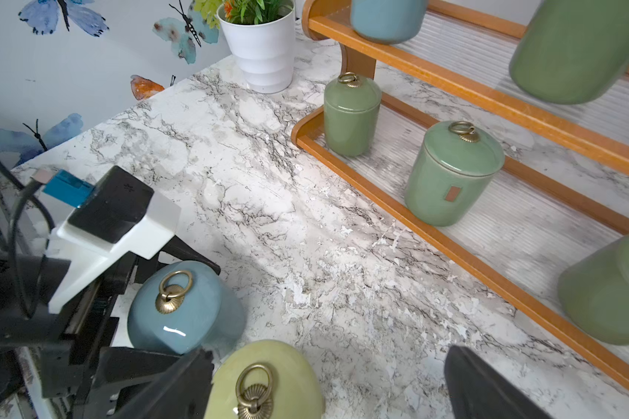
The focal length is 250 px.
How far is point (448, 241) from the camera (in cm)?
29.1
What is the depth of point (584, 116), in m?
0.190
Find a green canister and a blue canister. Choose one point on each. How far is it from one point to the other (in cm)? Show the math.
Green canister: at (460, 157), depth ≈ 24.0 cm
Blue canister: at (386, 21), depth ≈ 23.1 cm
Offset across the image ≈ 13.7 cm
Depth offset = 24.0 - 23.1 = 0.9 cm
Straight-line distance = √(offset across the image² + depth offset²) = √(13.7² + 0.9²) = 13.7 cm
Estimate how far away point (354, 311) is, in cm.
27.2
